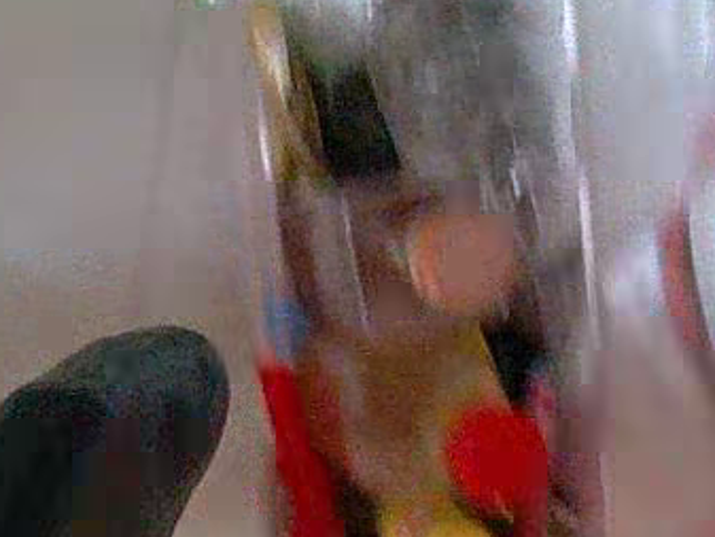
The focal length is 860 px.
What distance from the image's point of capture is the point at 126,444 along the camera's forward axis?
7.8 centimetres

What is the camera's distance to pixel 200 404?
0.100m

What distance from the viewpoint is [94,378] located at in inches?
3.10

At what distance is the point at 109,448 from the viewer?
7.4cm

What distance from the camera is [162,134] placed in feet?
2.003

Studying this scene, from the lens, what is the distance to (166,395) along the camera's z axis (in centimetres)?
8.9

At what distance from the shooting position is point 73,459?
0.069m

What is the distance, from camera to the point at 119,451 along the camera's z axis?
7.7 cm

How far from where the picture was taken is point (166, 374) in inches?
3.54
